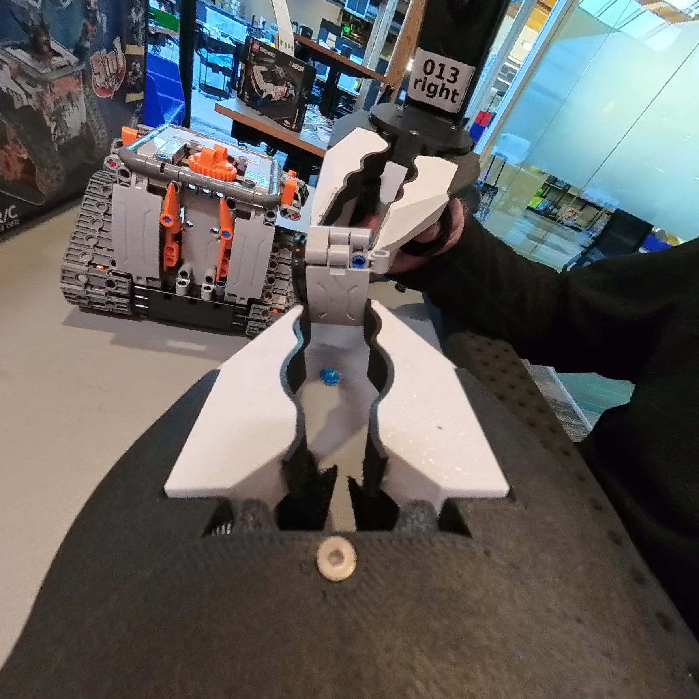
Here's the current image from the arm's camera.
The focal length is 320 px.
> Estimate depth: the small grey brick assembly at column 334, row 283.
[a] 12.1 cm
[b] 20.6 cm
a
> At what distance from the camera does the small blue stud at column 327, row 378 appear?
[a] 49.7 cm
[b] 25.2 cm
b
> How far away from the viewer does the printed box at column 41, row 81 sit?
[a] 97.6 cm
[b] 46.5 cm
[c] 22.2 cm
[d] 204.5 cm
c
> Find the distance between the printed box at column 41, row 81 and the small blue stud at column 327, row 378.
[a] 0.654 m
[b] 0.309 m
b
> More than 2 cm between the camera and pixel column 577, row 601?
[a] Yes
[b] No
a
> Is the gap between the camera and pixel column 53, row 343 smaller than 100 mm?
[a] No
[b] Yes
a
